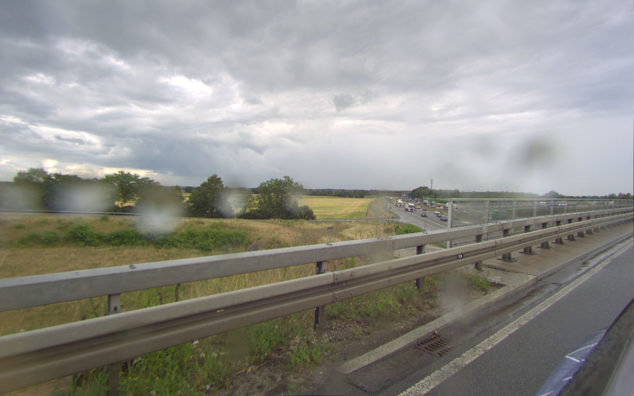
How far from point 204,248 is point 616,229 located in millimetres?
65713

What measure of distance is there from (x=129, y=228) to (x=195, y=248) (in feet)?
64.0

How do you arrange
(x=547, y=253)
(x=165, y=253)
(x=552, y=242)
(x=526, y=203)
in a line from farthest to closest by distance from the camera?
(x=165, y=253) → (x=526, y=203) → (x=552, y=242) → (x=547, y=253)

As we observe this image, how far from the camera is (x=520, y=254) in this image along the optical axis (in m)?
7.37

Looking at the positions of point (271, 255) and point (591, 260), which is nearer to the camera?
point (591, 260)

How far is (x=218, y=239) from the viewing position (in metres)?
71.6

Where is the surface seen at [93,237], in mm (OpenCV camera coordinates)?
(-47067, 8943, 70501)

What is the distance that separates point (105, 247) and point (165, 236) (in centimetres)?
1152

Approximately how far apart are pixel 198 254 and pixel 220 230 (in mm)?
11151

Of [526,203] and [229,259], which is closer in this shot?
[526,203]

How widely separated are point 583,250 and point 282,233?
213ft

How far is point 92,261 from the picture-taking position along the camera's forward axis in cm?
5646

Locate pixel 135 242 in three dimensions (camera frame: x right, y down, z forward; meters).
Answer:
(-39.17, 10.26, 72.34)

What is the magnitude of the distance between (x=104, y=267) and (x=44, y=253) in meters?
20.1

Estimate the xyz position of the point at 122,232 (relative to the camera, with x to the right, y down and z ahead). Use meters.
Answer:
(-41.73, 8.07, 71.76)

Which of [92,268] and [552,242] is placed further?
[92,268]

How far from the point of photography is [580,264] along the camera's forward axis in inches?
282

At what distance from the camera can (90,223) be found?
76.1 metres

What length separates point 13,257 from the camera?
56.4 m

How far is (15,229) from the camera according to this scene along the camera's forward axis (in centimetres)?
6924

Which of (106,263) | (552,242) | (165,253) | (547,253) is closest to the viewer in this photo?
(547,253)

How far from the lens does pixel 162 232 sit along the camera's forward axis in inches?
2888

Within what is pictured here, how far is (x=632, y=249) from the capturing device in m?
8.97
